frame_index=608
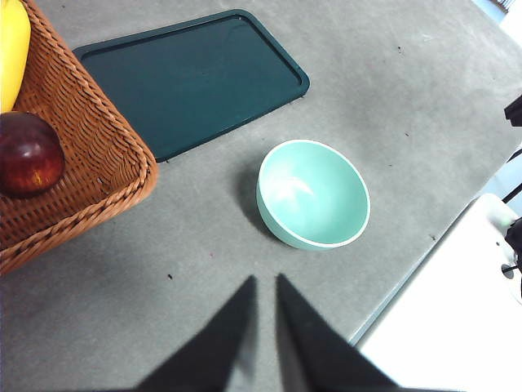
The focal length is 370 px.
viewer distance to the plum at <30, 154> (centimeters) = 27.8
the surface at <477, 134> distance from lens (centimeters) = 60.3
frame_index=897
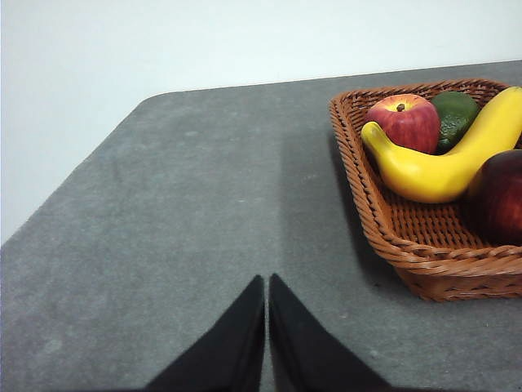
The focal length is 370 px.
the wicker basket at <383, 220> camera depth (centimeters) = 22.8
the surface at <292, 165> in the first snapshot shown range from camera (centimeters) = 41.9
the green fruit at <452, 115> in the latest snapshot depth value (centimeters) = 36.1
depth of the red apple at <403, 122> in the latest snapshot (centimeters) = 32.4
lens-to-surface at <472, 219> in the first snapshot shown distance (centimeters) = 50.2
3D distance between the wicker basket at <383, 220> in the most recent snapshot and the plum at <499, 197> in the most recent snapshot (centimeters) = 9.2
